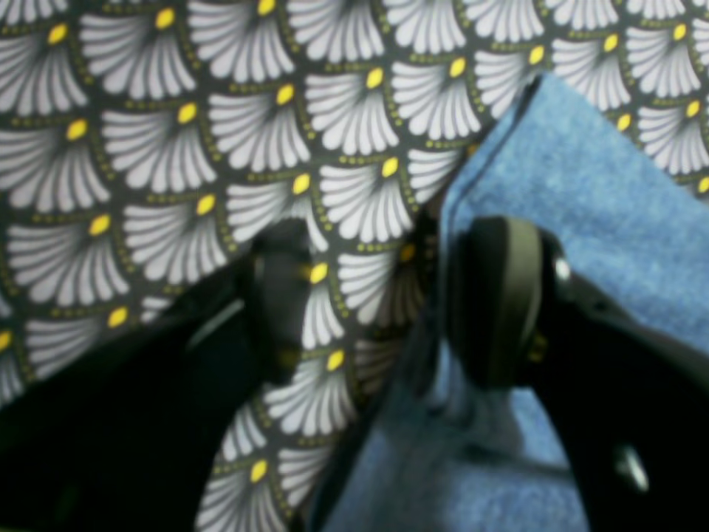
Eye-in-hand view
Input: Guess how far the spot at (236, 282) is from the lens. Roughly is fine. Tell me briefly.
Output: Roughly 3 inches from the viewpoint.
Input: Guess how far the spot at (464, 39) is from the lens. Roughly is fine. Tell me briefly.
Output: Roughly 5 inches from the viewpoint.
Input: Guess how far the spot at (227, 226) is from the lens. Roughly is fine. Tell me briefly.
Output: Roughly 5 inches from the viewpoint.
